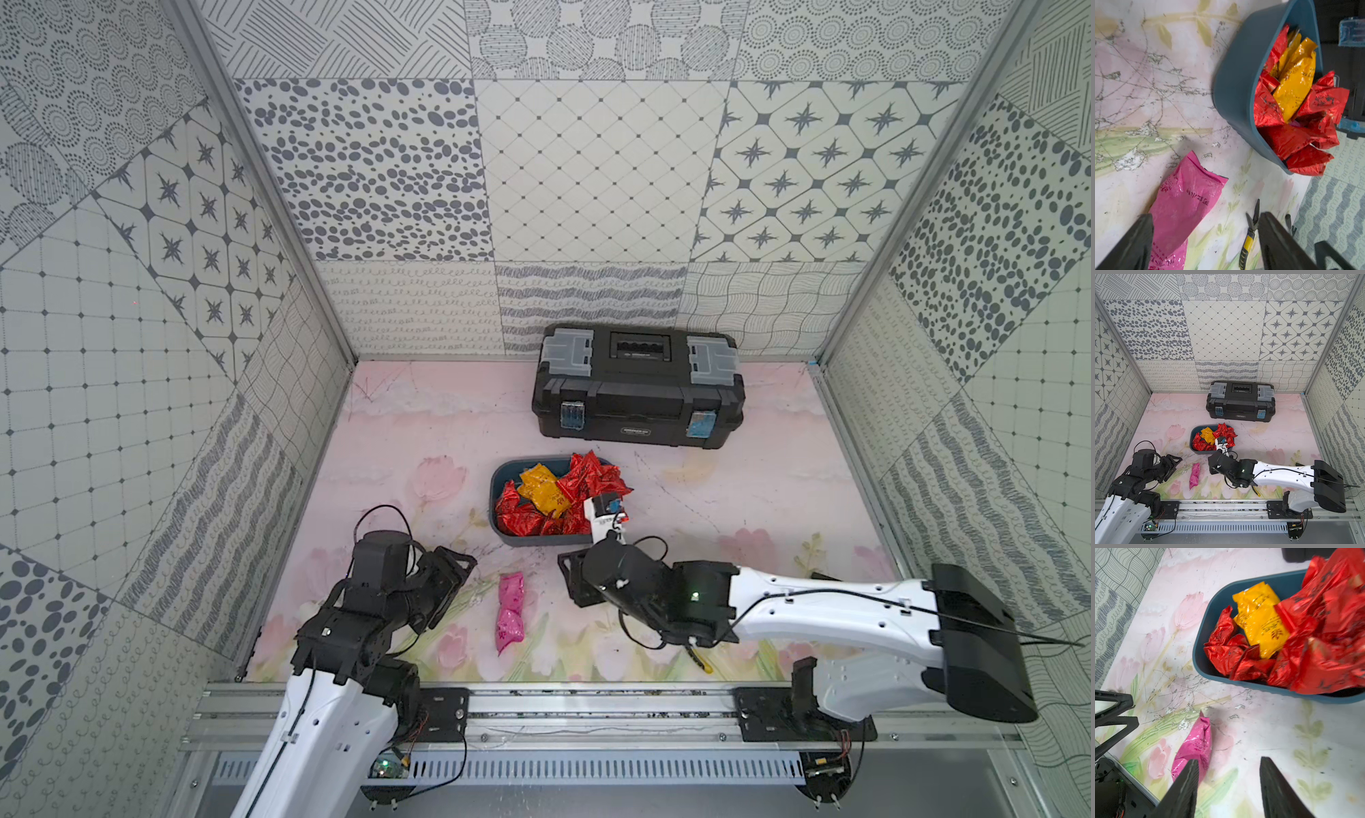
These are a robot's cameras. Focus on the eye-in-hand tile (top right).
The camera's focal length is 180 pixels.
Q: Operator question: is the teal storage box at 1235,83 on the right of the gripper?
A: yep
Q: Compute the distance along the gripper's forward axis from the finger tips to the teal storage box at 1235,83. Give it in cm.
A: 11.8 cm
